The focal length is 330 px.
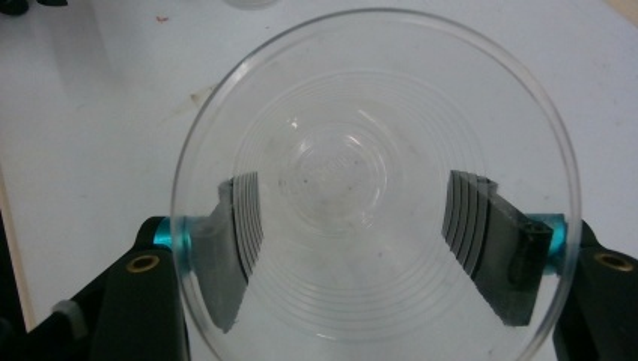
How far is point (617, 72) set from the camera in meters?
0.264

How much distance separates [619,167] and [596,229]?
54 mm

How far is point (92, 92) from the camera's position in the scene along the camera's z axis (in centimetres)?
25.4

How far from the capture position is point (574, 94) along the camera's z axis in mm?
255

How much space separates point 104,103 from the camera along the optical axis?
0.250m

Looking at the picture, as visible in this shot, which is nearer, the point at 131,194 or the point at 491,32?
the point at 131,194

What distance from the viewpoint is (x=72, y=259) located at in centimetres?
20.5

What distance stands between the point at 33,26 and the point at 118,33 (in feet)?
0.239

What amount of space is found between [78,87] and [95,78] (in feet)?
0.046

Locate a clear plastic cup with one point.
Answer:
(376, 187)

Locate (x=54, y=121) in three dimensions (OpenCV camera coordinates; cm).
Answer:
(-19.8, -4.4, 24.3)

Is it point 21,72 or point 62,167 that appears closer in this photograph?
point 62,167

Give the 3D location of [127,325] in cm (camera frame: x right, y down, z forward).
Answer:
(-3.4, 2.6, 5.7)

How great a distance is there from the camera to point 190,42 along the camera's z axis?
0.274 m

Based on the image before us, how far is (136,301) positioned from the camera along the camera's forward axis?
62 millimetres

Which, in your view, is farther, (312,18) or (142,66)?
(312,18)

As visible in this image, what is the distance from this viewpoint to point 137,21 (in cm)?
28.3

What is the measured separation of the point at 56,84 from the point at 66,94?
14mm
